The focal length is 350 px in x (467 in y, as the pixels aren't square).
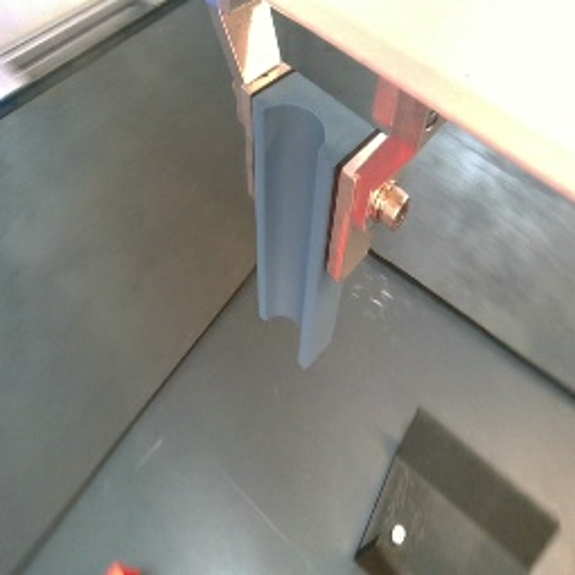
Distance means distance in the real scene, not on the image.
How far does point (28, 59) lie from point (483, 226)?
759 millimetres

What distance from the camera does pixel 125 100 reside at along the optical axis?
0.315 metres

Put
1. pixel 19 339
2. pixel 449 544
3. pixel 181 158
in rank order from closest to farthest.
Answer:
pixel 19 339, pixel 449 544, pixel 181 158

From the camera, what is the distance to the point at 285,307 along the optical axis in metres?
0.198

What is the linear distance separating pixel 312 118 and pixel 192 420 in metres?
0.269

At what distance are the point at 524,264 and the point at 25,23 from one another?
87.1 cm

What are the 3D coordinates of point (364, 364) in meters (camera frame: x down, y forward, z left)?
(0.059, 0.366, -0.079)

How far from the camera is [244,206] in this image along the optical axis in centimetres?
39.6

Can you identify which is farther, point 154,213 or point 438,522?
point 154,213

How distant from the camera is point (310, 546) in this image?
29.0 cm

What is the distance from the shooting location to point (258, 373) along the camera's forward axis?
35.6cm

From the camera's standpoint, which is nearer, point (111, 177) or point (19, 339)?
point (19, 339)

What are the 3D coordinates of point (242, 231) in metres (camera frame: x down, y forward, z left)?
(-0.047, 0.394, 0.050)

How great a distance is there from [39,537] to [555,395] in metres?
0.483

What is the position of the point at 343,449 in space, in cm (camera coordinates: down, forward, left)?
(11.3, 32.7, -5.2)

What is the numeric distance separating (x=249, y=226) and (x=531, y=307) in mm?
303

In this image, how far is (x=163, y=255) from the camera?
0.338 m

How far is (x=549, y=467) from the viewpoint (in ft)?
1.076

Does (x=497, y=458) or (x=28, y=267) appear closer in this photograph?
(x=28, y=267)

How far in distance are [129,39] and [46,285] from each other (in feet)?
0.590

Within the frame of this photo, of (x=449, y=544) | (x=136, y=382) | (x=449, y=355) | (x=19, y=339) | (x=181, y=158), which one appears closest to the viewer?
(x=19, y=339)

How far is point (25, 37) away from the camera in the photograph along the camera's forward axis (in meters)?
0.635

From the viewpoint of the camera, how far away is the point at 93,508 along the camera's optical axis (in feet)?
0.967
